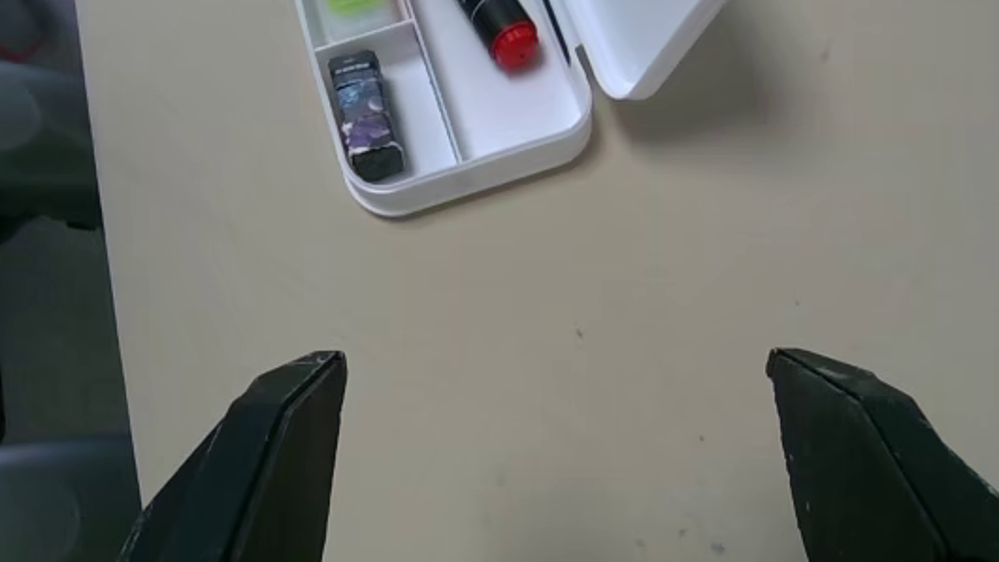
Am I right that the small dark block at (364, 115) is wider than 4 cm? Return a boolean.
false
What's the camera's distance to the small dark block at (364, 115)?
The camera is separated from the small dark block at (364, 115) by 24.6 cm.
